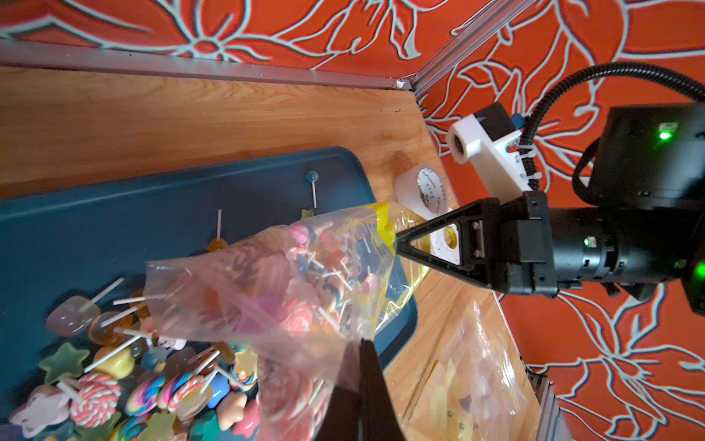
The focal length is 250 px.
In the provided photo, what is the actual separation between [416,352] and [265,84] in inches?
15.85

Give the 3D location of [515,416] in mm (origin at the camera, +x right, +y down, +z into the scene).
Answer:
(298, 358, 464)

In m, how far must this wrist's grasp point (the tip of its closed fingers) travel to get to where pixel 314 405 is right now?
0.025

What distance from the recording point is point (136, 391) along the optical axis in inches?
6.19

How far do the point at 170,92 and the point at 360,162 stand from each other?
0.243 metres

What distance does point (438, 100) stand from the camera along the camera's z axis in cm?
59.5

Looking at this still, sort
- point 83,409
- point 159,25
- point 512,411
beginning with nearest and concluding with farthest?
1. point 83,409
2. point 159,25
3. point 512,411

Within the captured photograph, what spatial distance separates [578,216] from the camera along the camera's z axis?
197mm

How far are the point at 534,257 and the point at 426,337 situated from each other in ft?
0.815

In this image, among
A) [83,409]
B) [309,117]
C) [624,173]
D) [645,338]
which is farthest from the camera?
[645,338]

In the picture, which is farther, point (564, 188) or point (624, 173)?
point (564, 188)

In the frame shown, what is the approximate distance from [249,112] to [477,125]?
0.826ft

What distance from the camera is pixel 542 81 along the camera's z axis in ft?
1.502

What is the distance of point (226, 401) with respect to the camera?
0.194m

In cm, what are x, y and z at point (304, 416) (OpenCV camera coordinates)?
(-2.0, 7.3, 9.5)

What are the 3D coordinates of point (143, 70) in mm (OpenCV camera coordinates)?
(-218, -136, 252)

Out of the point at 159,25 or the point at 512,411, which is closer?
the point at 159,25

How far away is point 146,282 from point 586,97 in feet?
2.128

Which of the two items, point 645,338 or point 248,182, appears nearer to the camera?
point 248,182

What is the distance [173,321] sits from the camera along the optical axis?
0.598 feet

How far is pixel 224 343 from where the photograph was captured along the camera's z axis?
201 mm

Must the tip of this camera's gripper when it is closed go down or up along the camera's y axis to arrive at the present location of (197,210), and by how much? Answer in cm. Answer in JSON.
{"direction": "up", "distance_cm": 5.3}

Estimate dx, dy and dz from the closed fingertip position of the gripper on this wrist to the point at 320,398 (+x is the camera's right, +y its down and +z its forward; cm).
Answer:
(-1.4, 1.8, 0.2)

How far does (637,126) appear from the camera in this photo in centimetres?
17.1

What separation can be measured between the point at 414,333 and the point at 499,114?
11.42 inches

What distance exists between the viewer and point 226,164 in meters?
0.251

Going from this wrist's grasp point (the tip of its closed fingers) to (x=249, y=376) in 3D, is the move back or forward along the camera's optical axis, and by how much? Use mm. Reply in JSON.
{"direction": "forward", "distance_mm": 106}
